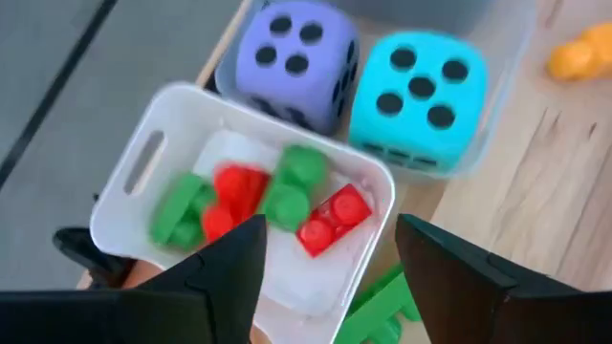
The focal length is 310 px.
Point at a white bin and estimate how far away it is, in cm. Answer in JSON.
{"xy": [143, 163], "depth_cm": 25.8}
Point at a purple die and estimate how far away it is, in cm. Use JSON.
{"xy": [291, 58], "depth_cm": 21.9}
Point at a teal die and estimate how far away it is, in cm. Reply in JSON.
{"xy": [420, 91], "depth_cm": 19.7}
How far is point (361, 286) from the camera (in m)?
0.261
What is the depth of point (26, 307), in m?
0.035
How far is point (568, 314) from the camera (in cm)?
4.5
